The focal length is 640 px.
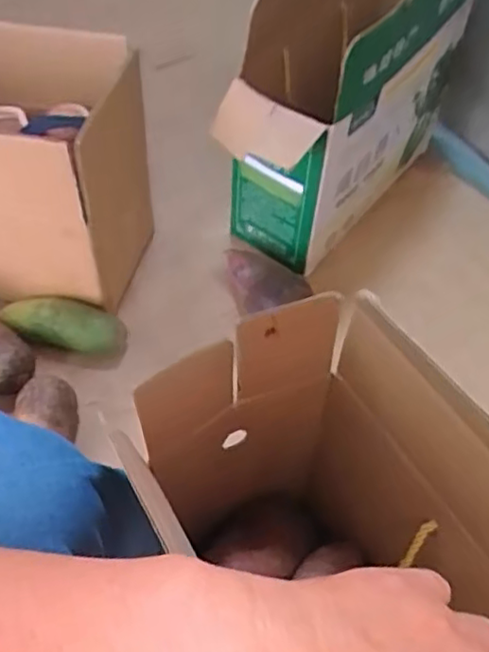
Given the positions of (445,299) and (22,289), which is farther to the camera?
(445,299)

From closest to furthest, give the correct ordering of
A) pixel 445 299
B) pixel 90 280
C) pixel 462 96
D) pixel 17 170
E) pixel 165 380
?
1. pixel 165 380
2. pixel 17 170
3. pixel 90 280
4. pixel 445 299
5. pixel 462 96

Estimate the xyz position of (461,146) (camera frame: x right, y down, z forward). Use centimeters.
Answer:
(35.3, -29.0, 113.6)

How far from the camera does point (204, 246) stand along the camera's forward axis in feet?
3.27

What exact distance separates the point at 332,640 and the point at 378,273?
2.798 feet

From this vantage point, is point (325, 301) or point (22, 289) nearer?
point (325, 301)

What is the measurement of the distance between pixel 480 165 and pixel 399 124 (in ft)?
0.83

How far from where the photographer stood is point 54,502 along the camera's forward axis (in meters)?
0.26

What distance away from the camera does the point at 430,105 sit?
1016 mm

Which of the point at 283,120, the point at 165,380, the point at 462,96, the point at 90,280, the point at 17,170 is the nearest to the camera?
the point at 165,380

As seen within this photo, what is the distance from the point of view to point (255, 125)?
2.632 feet

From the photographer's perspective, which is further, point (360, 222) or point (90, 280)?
point (360, 222)

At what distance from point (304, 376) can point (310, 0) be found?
24.34 inches

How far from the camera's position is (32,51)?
86.2 cm

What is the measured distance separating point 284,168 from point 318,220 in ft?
0.33

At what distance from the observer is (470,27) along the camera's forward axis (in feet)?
3.47

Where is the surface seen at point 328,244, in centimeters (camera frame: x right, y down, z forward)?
(11.8, -11.3, 95.5)

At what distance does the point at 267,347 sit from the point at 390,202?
731 millimetres

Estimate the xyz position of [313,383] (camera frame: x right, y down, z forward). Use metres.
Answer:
(0.045, 0.039, 0.424)

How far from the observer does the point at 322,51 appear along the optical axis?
97.4 cm

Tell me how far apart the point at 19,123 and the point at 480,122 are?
72.8 centimetres

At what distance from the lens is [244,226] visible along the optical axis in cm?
98.4

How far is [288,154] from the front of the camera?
0.79 meters
